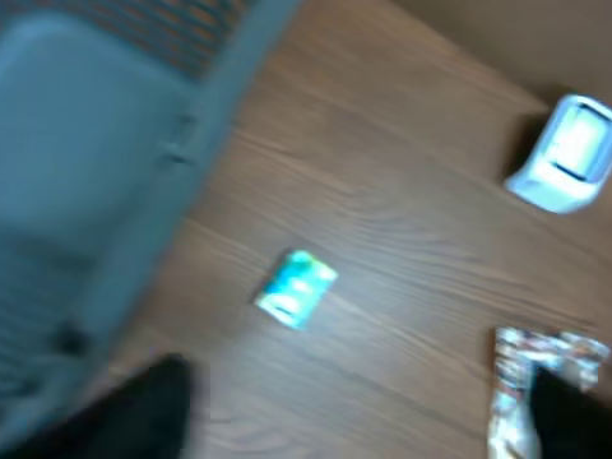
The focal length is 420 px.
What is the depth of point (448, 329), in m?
0.505
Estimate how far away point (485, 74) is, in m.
0.573
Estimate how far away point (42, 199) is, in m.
0.389
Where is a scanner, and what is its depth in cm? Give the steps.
Position in the image: (570, 152)
Endpoints: (539, 207), (605, 105)
Apparent size = sqrt((605 - 539)**2 + (207 - 105)**2) = 121 px
Real size ~ 14.2 cm
Depth = focal length * real size / apparent size = 420 * 14.2 / 121 = 49.3 cm
